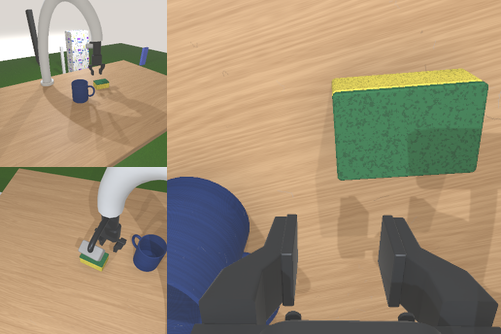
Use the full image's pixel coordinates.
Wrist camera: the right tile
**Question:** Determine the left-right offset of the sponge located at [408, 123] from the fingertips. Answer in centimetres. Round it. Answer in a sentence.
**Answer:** The left/right displacement of the sponge located at [408, 123] relative to the tool tip is 4 cm to the right.

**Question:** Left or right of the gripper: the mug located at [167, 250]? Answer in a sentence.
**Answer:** To bring the tool in line with the mug located at [167, 250], nudge it left.

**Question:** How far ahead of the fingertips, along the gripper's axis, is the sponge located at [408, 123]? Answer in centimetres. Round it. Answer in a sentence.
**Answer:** The along-axis distance from the fingertips to the sponge located at [408, 123] works out to 6 cm.

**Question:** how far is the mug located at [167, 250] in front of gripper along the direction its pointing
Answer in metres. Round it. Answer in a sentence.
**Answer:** Only counting the approach direction, the mug located at [167, 250] is forward of the fingertip plane by 0.03 m.

